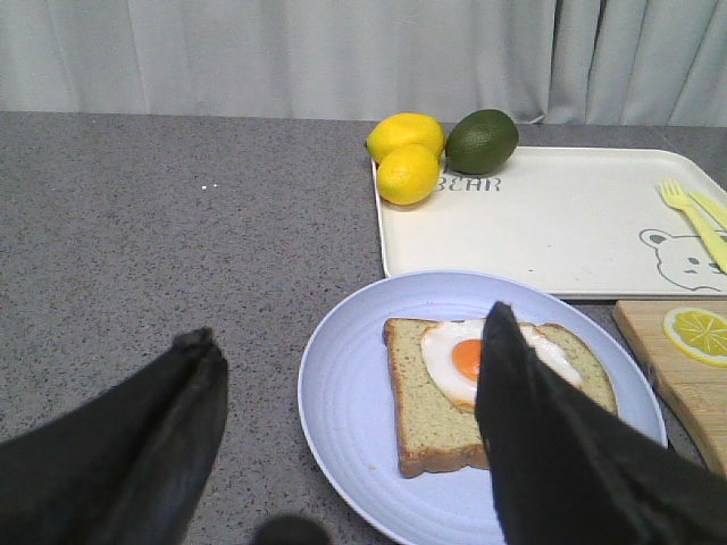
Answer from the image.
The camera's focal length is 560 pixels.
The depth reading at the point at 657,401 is 38.1 cm.
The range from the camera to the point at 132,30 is 65.5 cm.
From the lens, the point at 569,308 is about 41.2 cm away.
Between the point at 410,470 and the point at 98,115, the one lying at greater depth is the point at 98,115.
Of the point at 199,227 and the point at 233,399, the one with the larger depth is the point at 199,227.
